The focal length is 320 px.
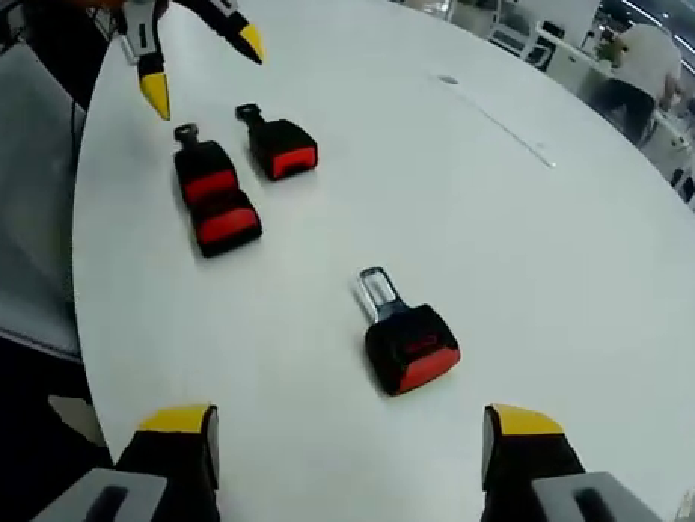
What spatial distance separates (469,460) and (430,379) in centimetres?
6.5

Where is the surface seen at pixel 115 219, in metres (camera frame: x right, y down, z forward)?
(-0.216, -0.042, 0.241)

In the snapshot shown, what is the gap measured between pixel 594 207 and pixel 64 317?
666 mm

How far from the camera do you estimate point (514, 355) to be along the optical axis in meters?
0.222

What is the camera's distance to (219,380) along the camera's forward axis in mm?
181

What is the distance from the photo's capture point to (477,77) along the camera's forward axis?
58.5cm

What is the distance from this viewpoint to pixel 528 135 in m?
0.462

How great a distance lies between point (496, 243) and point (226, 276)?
0.248 meters

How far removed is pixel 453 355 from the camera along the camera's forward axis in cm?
19.3

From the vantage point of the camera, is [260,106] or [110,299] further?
[260,106]

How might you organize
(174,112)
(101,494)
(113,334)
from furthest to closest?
(174,112), (113,334), (101,494)

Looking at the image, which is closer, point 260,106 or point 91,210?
point 91,210

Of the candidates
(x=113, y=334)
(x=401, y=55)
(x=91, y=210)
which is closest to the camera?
(x=113, y=334)

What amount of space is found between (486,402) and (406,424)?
0.209 ft

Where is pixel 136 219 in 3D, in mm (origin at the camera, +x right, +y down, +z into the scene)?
(-191, -40, 244)

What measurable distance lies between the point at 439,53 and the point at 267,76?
465mm

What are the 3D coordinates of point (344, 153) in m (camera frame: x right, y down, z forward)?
(-0.003, -0.118, 0.336)

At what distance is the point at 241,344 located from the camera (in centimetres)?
19.8

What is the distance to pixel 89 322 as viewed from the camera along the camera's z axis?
0.597 feet

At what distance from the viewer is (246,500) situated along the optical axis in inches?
5.47

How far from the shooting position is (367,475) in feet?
0.523

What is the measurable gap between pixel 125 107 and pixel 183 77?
0.374 ft

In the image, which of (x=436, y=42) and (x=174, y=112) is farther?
(x=436, y=42)
